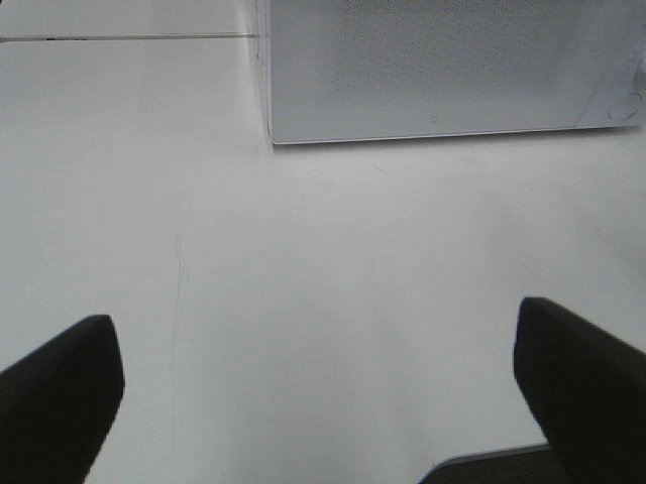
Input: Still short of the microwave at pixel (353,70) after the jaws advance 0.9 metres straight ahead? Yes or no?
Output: no
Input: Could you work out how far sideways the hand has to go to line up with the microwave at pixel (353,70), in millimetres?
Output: 36 millimetres right
